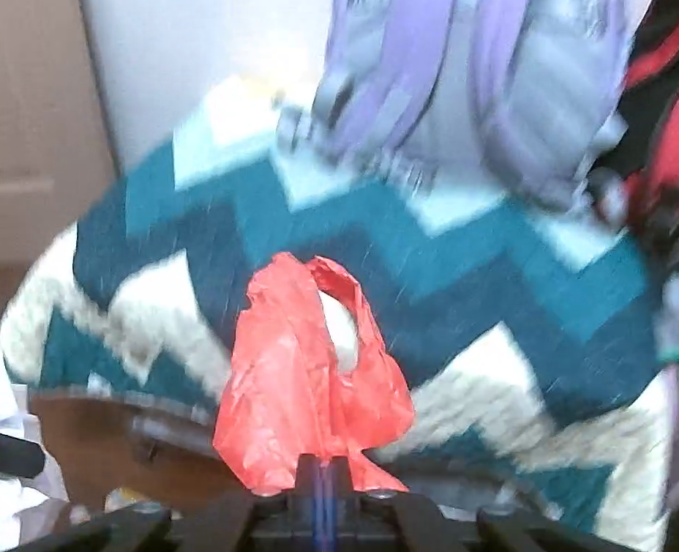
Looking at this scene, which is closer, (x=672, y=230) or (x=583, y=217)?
(x=672, y=230)

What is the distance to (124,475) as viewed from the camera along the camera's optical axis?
2.307 ft

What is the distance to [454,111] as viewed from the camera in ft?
1.81

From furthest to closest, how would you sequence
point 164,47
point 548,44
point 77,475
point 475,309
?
point 164,47 → point 77,475 → point 548,44 → point 475,309

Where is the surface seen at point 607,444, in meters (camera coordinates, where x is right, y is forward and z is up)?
(0.223, 0.396, -0.133)

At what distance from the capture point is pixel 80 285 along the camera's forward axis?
46.9 cm

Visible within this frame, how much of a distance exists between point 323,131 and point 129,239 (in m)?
0.24

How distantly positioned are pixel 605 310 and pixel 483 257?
0.400 feet

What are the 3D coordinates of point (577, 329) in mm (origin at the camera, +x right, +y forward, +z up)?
(197, 420, -40)

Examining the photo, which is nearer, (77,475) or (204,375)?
(204,375)

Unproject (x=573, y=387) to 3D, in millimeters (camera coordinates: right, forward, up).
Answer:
(178, 380, -81)

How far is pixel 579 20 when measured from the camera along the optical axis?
49.0cm

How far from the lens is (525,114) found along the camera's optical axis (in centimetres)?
52.3

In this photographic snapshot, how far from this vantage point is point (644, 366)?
38.9 centimetres

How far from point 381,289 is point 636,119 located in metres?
0.32

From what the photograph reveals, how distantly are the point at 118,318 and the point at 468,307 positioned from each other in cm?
31.2

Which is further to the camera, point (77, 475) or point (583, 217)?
point (77, 475)

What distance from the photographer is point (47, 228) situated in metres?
1.01

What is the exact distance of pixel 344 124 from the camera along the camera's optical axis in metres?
0.58

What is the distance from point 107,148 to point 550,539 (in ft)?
3.25

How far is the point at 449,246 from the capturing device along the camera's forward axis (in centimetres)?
49.9

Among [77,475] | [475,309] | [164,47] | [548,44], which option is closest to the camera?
[475,309]

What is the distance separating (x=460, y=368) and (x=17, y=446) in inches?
12.07
